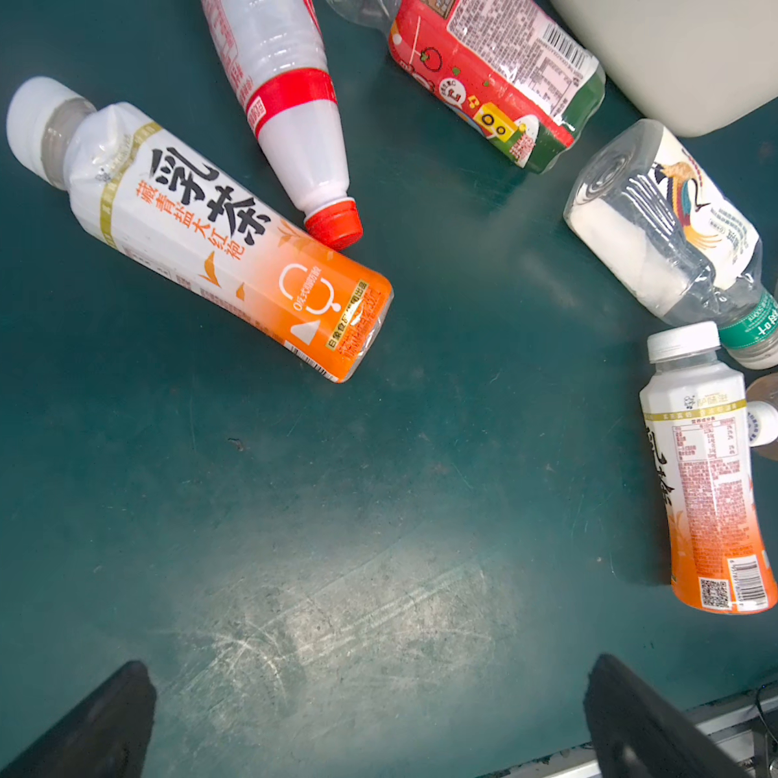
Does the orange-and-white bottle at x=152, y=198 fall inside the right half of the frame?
no

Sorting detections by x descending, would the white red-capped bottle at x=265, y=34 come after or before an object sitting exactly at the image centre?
after

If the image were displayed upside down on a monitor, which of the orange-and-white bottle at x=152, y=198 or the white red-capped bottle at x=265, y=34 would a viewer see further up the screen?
the orange-and-white bottle

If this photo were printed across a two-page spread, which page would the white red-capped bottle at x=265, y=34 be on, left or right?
left

